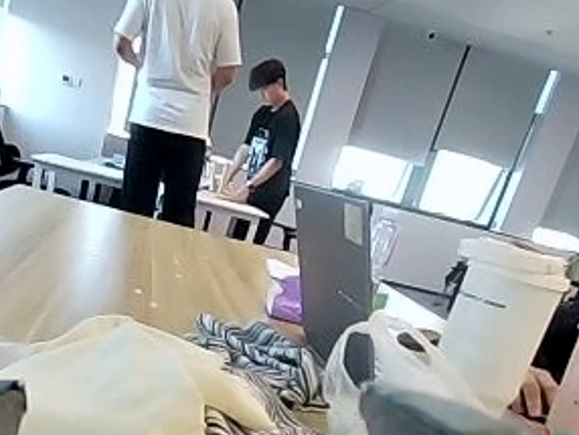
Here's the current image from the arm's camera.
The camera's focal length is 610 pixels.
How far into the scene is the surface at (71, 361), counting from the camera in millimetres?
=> 377mm
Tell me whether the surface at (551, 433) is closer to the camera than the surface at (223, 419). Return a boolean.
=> false
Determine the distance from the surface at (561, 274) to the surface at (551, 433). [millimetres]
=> 179mm
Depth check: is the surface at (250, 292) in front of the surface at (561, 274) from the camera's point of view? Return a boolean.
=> false
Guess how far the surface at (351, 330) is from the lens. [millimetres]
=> 549mm
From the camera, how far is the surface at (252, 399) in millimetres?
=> 418mm
